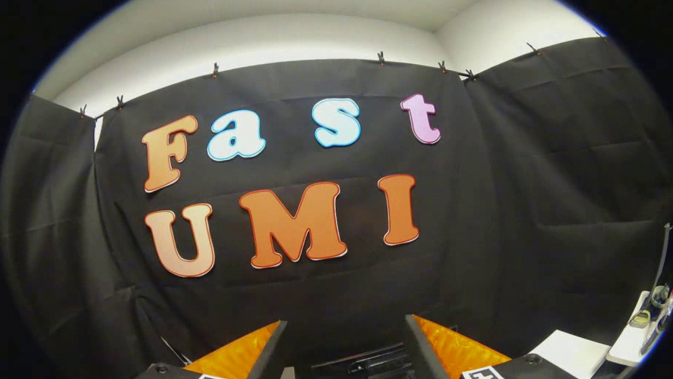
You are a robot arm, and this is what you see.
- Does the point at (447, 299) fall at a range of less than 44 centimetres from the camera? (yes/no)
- No
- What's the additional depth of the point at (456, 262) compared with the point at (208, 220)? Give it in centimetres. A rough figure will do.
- 16 centimetres
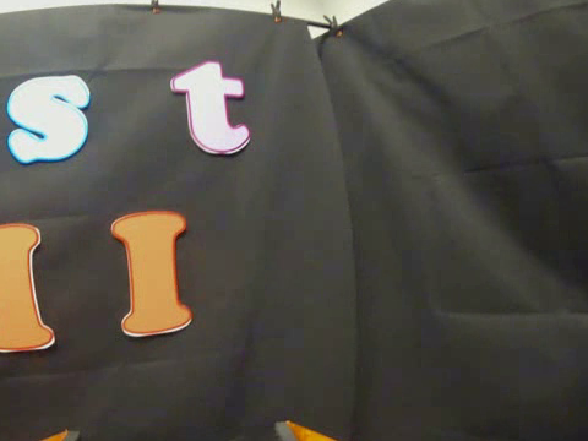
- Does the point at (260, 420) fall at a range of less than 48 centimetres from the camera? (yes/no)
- No
